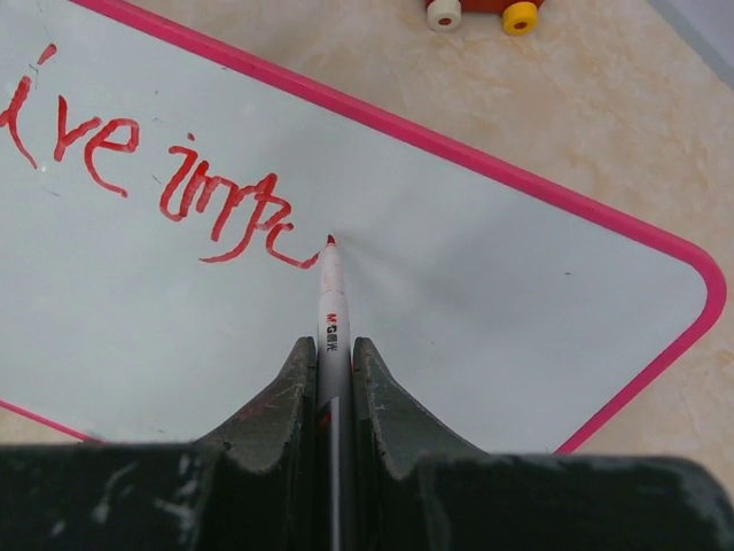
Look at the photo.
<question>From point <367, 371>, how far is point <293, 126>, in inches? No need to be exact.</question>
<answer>4</answer>
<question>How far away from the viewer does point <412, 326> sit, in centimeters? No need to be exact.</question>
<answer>21</answer>
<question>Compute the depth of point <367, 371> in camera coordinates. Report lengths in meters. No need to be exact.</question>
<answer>0.11</answer>
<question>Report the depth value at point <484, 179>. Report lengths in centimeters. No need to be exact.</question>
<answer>17</answer>
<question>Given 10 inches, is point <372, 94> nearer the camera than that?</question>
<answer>no</answer>
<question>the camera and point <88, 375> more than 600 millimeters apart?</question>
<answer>no</answer>
